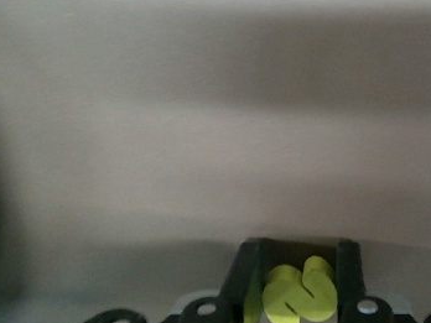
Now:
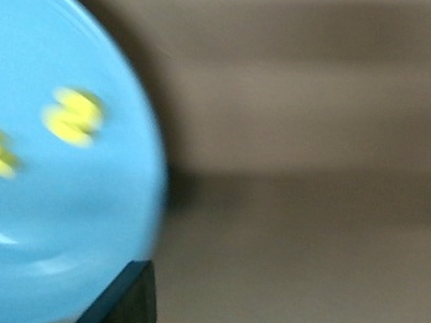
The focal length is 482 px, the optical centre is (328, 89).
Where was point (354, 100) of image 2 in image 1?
[253, 174]
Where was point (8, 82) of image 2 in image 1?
out of view
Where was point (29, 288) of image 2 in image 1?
out of view
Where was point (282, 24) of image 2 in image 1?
[149, 55]
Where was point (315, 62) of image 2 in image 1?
[196, 114]
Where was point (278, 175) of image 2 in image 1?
[141, 271]
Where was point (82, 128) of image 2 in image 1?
out of view
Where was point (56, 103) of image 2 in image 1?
out of view
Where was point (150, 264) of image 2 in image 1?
on the gripper
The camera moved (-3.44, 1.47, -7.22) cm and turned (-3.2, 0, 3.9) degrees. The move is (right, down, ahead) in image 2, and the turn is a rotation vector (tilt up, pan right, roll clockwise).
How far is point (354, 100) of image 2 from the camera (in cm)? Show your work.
Same point in image 1: (253, 174)
Lens distortion: small
Without the rotation = (253, 174) rotated by (3.2, 0, -3.9) degrees = (259, 151)
Shift in x = 259 - 354 = -95 px
Pixels from centre = 259 - 328 = -69 px
Depth = (focal length × move right - pixels from centre × move ahead) / shift = (482 × (-3.44) - (-69) × (-7.22)) / (-95) = (-1658.08 - 498.18) / (-95) = -2156.26 / (-95) = 22.7 cm
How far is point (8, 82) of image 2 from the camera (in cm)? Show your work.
Same point in image 1: out of view, so can't triangulate
Depth ≈ 21.8 cm
